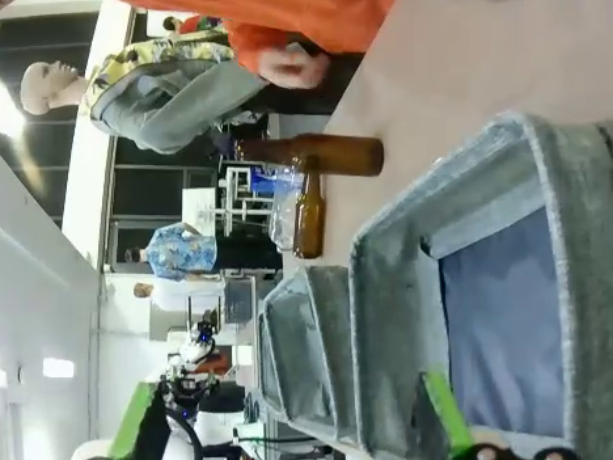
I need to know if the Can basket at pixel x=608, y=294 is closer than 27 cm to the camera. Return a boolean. True
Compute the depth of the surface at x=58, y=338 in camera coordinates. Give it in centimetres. Close to 400.6 cm.
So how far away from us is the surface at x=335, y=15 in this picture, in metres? It's about 0.642 m away.
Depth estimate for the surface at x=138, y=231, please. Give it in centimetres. I'd say 556.9 cm.
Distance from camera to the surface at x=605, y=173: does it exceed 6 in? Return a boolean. True
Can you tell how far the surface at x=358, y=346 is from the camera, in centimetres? Approximately 44.7 cm.
